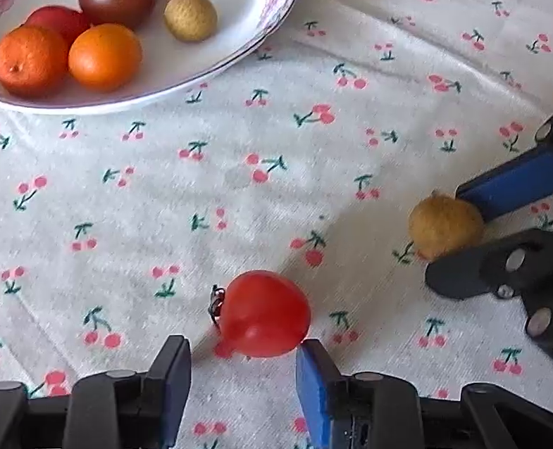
Prompt: distance from camera to the spot at pixel <266, 416>?
(A) 2 cm
(B) 16 cm
(C) 8 cm
(D) 4 cm
Response: B

Prompt: Camera-to-spot at pixel <361, 64> range?
(A) 25 cm
(B) 14 cm
Response: A

Prompt: Estimate the distance between the camera and the spot at pixel <18, 277>.
(A) 4 cm
(B) 40 cm
(C) 9 cm
(D) 19 cm
Response: D

